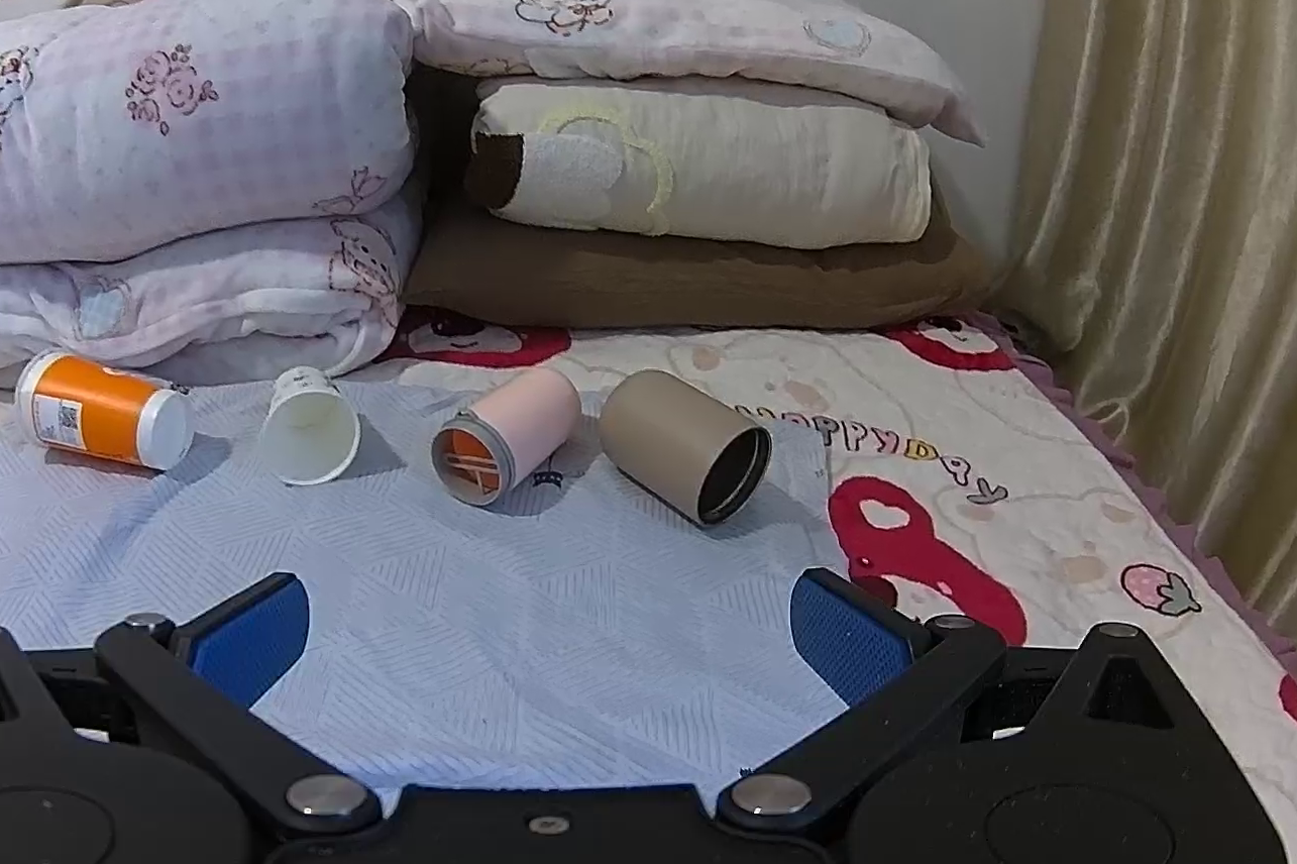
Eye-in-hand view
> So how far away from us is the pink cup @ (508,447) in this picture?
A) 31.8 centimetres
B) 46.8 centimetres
B) 46.8 centimetres
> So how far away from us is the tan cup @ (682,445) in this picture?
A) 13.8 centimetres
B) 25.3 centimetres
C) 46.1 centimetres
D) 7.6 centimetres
C) 46.1 centimetres
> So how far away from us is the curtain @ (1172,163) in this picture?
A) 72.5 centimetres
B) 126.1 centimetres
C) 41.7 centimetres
A) 72.5 centimetres
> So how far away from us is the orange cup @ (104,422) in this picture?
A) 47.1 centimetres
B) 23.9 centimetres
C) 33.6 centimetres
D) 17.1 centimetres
A) 47.1 centimetres
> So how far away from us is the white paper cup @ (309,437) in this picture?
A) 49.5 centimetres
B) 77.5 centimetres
A) 49.5 centimetres
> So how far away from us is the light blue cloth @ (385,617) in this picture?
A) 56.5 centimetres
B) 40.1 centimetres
B) 40.1 centimetres
